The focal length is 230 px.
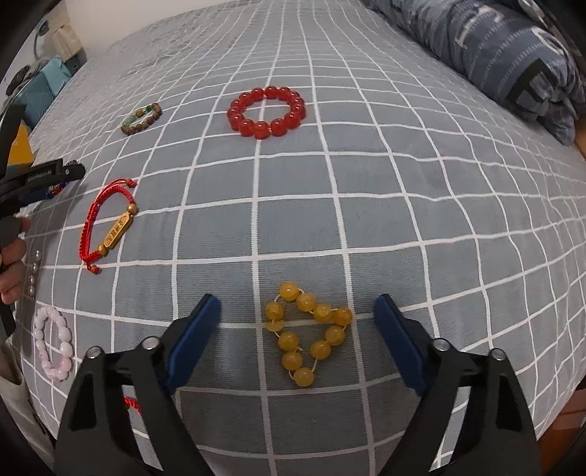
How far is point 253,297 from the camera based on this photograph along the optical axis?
0.112m

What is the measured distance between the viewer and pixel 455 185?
14.2cm

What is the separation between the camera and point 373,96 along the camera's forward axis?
0.626ft

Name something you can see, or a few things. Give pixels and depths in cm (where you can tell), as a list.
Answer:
- yellow bead bracelet [310,331]
- red bead bracelet [266,111]
- pink bead bracelet [54,342]
- folded blue duvet [512,51]
- gold charm [117,230]: 11.9 cm

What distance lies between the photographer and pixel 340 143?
15.6 centimetres

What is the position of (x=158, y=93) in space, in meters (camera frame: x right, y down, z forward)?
(-0.199, -0.204, 0.223)

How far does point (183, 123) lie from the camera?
0.175 meters

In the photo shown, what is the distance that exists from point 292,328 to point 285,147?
0.122 m

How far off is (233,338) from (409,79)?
34.7cm

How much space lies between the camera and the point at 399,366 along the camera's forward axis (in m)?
0.073

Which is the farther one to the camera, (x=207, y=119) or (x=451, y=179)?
(x=207, y=119)

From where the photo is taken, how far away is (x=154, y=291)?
0.359ft

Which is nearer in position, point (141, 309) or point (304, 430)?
point (304, 430)

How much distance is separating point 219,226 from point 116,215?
0.302 ft

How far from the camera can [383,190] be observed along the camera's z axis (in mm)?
139

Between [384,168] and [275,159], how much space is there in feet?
0.251

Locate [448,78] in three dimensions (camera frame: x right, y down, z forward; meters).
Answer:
(0.271, -0.290, 0.263)

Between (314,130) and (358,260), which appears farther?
(314,130)
